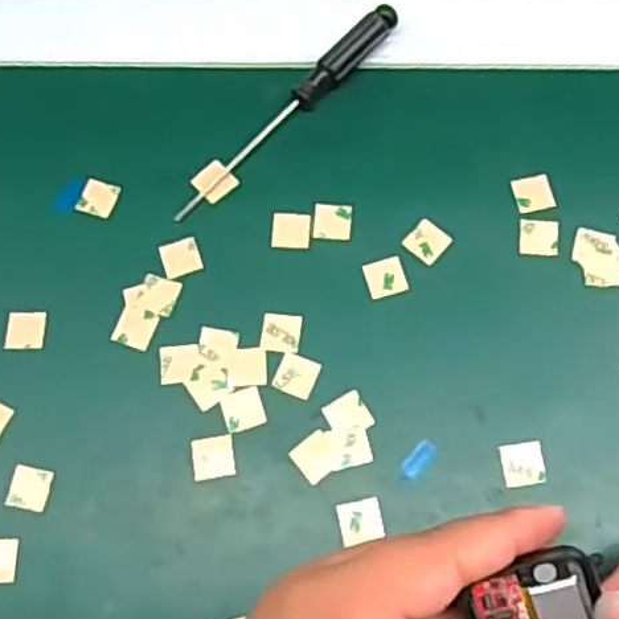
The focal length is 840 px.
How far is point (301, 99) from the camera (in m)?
0.356
